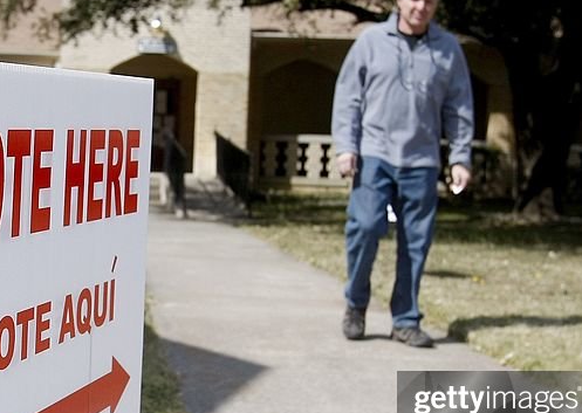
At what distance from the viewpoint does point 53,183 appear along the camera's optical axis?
222 centimetres

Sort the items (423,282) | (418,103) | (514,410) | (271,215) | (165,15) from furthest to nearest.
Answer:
(165,15)
(271,215)
(423,282)
(418,103)
(514,410)

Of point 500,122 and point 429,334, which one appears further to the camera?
point 500,122

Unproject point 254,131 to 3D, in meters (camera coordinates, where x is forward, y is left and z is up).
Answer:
(31.23, 0.83, 1.71)

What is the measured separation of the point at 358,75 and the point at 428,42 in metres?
0.41

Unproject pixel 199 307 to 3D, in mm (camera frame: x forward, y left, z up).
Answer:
(9262, 622, -686)

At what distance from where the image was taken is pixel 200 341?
7.75 meters

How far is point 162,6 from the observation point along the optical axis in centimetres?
2347

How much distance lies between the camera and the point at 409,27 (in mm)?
7419

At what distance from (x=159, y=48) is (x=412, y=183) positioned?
21.7m

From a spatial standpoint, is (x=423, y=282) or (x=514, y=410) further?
(x=423, y=282)

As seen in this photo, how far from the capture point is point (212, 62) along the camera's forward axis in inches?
1144

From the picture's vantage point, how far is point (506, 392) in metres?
6.38

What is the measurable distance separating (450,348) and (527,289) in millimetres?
3325

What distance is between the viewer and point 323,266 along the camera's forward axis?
12546mm

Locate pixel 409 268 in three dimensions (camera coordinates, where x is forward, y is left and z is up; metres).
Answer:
(7.60, -0.66, -0.35)

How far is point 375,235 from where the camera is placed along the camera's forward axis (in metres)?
7.54

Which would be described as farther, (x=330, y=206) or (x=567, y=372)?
(x=330, y=206)

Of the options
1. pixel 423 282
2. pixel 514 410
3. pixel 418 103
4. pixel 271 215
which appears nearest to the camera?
pixel 514 410

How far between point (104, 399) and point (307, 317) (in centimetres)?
621

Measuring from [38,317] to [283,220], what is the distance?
18.0 m

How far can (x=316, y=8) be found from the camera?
18835mm

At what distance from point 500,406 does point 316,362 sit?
1.34 m
